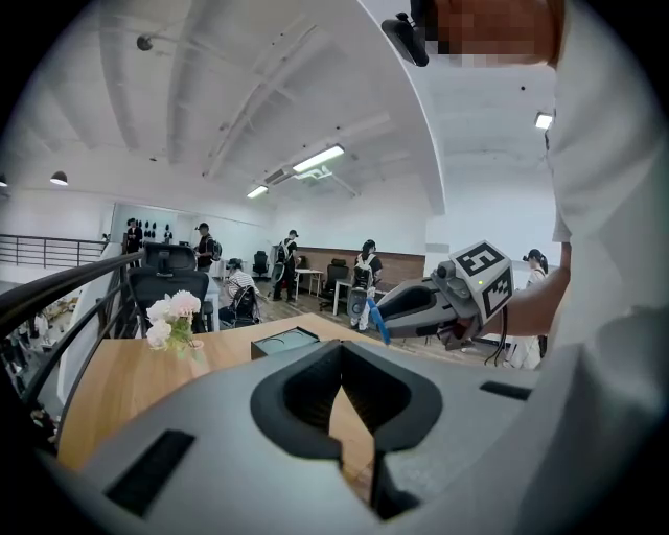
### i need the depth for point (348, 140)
87.6 in

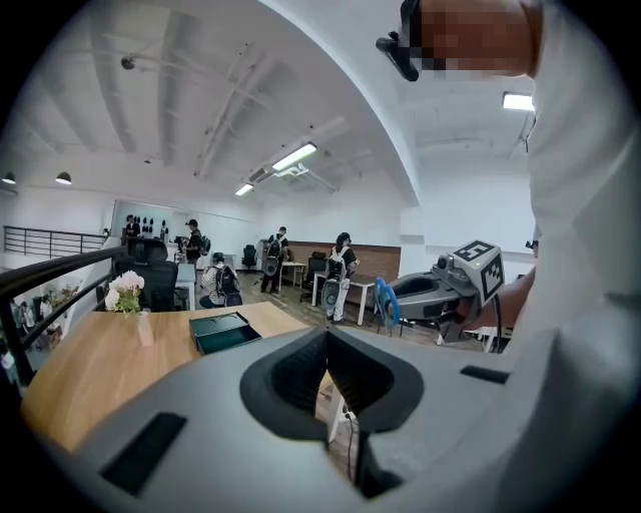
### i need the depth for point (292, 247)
176.3 in

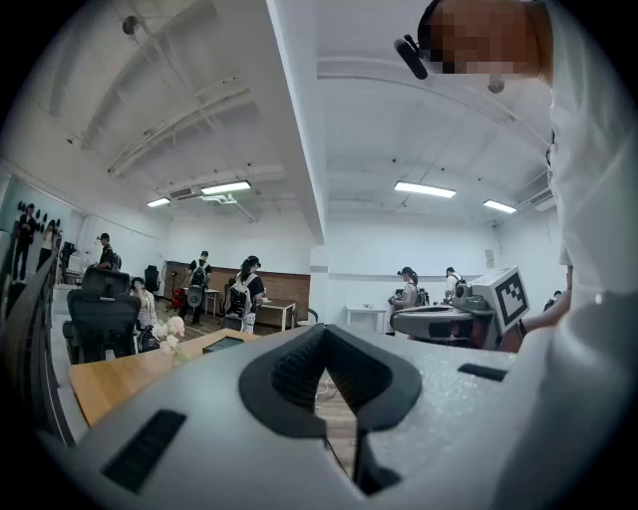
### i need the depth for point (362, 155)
86.1 in

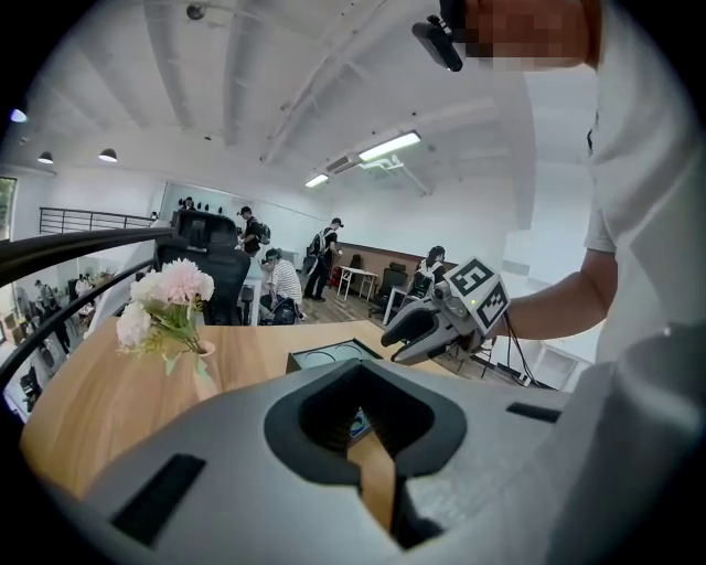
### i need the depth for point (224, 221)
26.0 in

